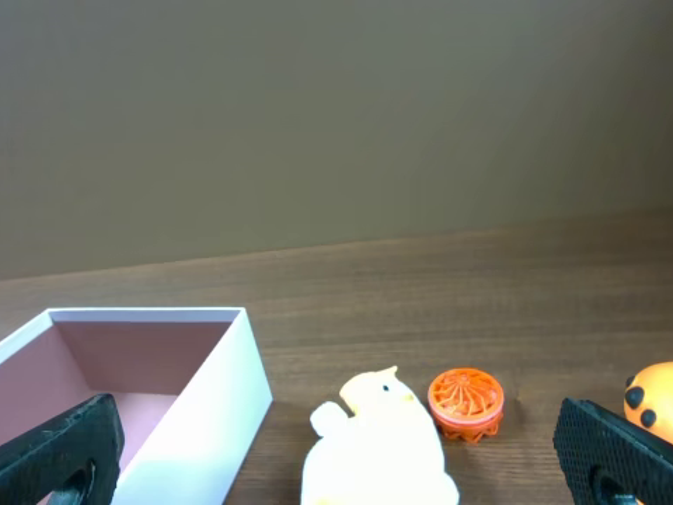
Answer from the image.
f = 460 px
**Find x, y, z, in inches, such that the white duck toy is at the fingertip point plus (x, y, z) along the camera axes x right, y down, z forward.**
[0.5, 3.0, 5.7]

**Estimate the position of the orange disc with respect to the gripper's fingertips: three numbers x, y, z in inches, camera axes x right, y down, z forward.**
[3.2, 2.6, 9.0]

